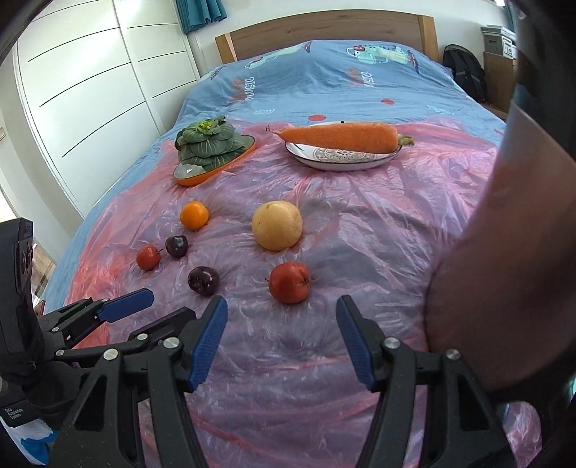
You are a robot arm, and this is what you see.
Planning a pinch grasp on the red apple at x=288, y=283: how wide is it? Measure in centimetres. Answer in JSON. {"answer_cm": 3.2}
